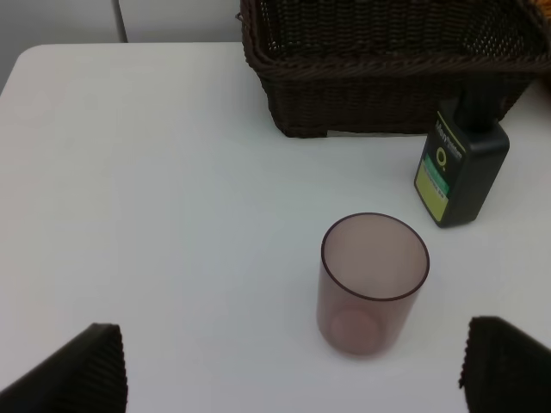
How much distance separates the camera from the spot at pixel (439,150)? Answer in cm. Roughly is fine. 44 cm.
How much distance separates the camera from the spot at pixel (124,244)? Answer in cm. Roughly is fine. 44 cm.
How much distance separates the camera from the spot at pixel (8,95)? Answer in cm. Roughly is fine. 57 cm.
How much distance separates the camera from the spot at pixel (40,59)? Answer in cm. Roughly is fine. 61 cm.
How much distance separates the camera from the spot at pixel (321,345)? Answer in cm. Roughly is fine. 39 cm.
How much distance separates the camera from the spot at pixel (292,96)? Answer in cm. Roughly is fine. 48 cm.
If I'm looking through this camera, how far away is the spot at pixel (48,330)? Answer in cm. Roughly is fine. 39 cm.
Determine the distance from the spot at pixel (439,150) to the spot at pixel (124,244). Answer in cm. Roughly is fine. 27 cm.
